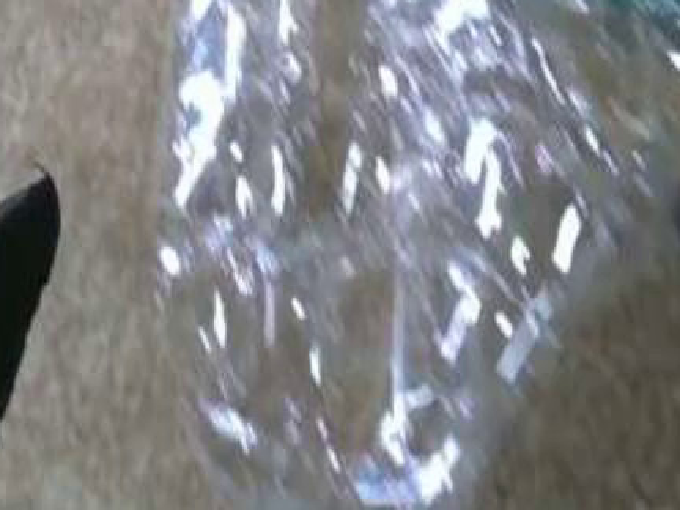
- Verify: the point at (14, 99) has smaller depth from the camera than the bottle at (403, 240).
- No.
